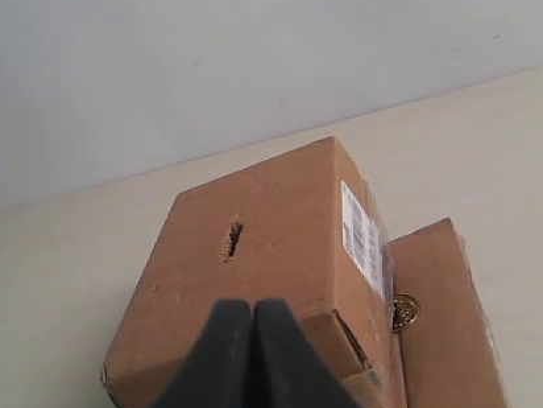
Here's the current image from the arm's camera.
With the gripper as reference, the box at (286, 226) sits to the right.
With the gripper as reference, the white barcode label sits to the right.
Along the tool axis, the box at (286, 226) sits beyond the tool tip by 24cm.
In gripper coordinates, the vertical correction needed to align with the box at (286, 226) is 9cm down.
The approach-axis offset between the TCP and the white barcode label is 24cm.
